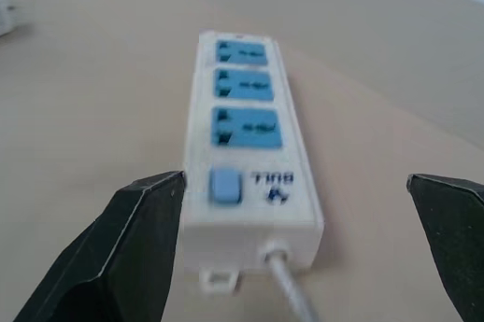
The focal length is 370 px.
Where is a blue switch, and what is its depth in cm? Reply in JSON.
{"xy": [224, 179], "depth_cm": 16.5}
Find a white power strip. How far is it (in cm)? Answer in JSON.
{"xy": [251, 203], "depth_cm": 16.2}
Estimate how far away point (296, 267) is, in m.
0.175
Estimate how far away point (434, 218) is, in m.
0.090
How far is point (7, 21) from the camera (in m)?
0.300
